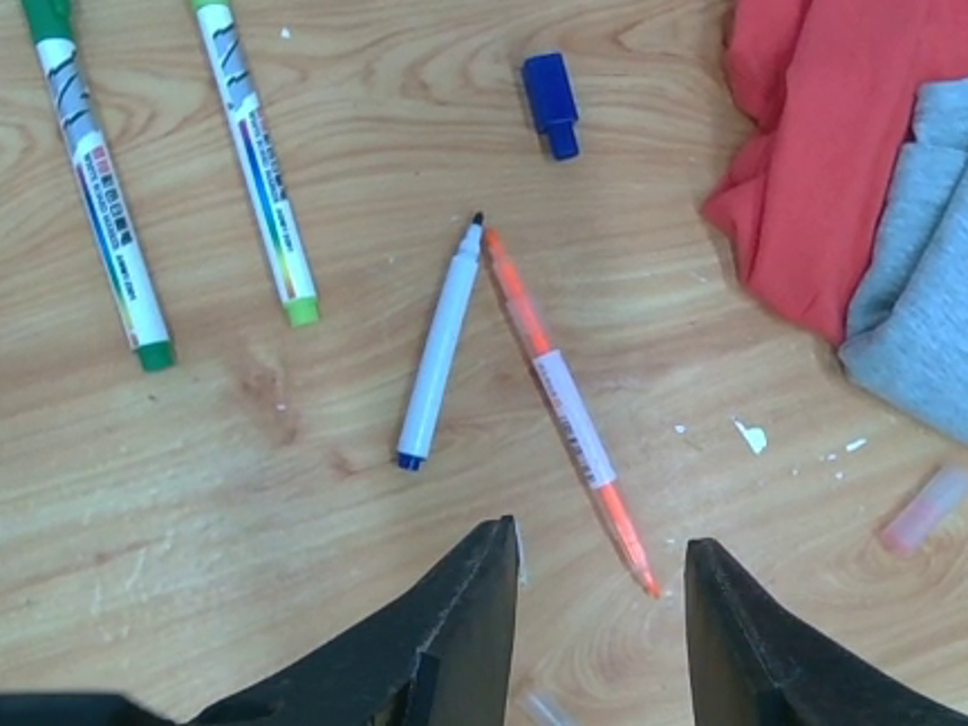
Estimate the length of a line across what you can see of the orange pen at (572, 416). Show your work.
True span ≈ 13.7 cm
Edges: (488, 232), (655, 597)
Span in pixels = √((655 - 488)² + (597 - 232)²) = 401 px
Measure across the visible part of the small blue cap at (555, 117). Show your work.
True span ≈ 3.4 cm
Edges: (540, 55), (565, 157)
Span in pixels = √((565 - 540)² + (157 - 55)²) = 105 px
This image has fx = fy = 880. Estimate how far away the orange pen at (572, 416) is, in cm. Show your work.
Distance = focal length × true span / span in pixels = 880 × 13.7 / 401 = 30.1 cm
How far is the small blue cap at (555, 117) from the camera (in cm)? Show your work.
Distance = focal length × true span / span in pixels = 880 × 3.4 / 105 = 28.5 cm
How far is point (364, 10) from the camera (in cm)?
28.4
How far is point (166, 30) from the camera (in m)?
0.27
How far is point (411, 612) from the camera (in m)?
0.10
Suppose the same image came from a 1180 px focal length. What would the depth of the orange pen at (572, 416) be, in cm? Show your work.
Distance = focal length × true span / span in pixels = 1180 × 13.7 / 401 = 40.3 cm
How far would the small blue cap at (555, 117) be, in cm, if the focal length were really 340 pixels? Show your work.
Distance = focal length × true span / span in pixels = 340 × 3.4 / 105 = 11.0 cm
